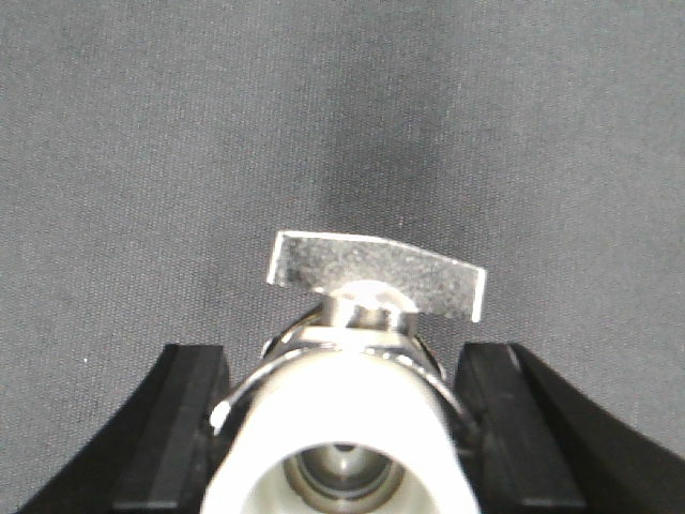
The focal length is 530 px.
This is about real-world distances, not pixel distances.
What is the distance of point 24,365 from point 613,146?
12.89 inches

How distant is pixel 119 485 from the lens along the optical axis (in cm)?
7.5

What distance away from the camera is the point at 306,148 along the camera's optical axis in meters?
0.28

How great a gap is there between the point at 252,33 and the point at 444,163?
0.13 meters

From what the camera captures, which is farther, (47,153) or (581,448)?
(47,153)

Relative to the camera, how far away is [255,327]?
27.5 centimetres

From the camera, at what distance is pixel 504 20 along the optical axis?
0.29 m

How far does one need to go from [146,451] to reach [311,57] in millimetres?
245

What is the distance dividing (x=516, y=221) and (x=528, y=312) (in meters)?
0.05

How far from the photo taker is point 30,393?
0.892ft

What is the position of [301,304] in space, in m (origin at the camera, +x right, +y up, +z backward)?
(-0.020, -0.034, -0.276)

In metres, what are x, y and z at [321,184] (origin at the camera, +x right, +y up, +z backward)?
(-0.010, 0.029, -0.282)

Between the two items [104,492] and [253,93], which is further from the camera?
[253,93]

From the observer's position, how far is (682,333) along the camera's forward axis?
0.897 feet

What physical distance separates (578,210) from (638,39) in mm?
101

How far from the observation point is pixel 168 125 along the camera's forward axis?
0.28m

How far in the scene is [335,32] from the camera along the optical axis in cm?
29.0

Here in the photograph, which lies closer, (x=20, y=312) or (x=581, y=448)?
(x=581, y=448)

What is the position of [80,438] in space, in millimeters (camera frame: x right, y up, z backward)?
(-131, -101, -270)

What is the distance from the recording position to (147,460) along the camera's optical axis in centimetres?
8.0

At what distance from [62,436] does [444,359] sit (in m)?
0.20
